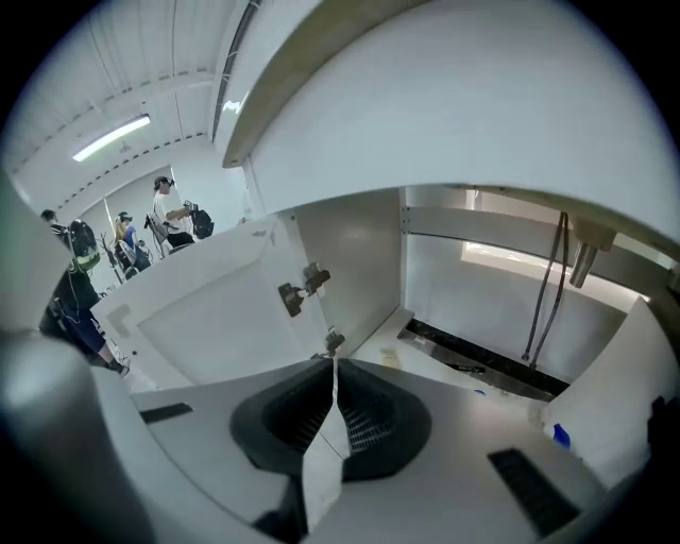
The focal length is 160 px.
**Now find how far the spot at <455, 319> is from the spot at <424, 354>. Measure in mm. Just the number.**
248

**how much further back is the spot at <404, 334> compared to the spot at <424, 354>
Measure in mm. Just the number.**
333

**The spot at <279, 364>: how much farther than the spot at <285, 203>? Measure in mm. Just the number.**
112

